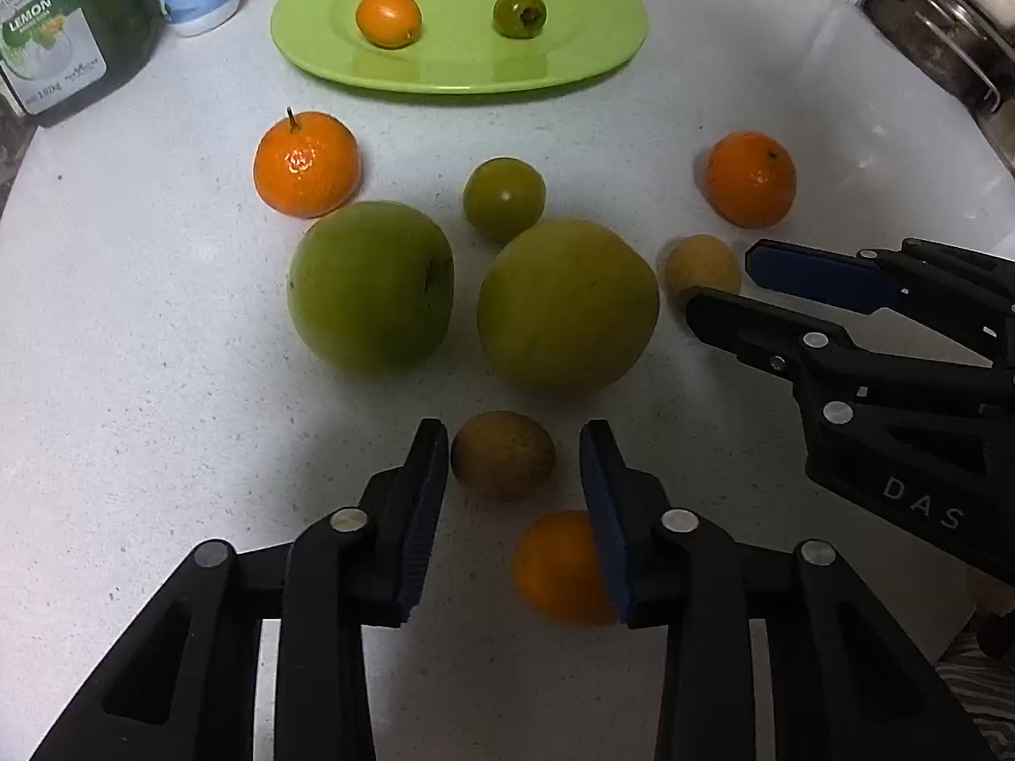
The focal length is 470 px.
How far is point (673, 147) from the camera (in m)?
0.21
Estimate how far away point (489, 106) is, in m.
0.20
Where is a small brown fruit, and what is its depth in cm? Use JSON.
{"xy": [504, 454], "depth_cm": 11.5}
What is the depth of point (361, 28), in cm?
20.4
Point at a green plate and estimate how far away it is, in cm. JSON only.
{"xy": [596, 46], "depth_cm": 21.6}
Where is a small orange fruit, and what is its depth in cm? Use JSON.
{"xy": [387, 17], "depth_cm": 19.9}
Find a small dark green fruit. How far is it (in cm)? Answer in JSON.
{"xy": [519, 13], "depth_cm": 20.8}
